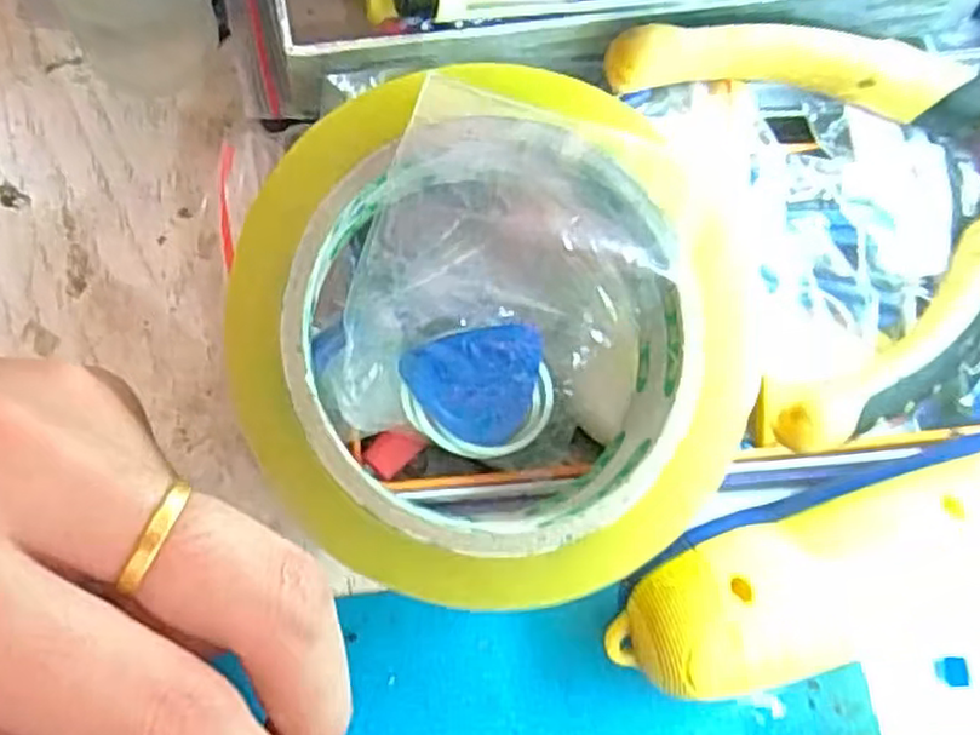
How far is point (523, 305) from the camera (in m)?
0.16
